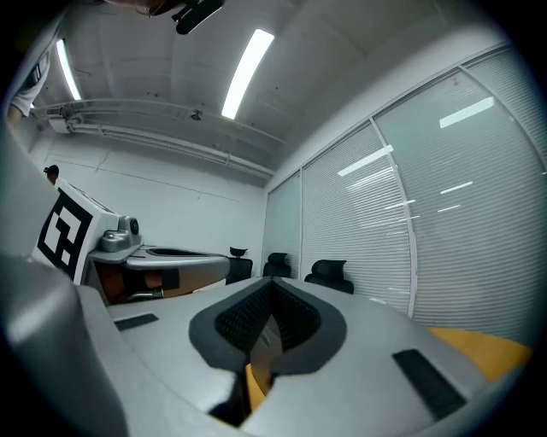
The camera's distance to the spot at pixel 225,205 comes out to 2.4 m.
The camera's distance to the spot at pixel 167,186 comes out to 1.9 m.
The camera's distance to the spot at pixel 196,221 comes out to 2.1 m.
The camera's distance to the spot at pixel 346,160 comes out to 1.1 m.
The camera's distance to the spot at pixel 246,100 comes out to 1.9 m.
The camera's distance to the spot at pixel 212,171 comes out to 2.4 m.
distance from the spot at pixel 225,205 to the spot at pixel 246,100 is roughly 2.0 m
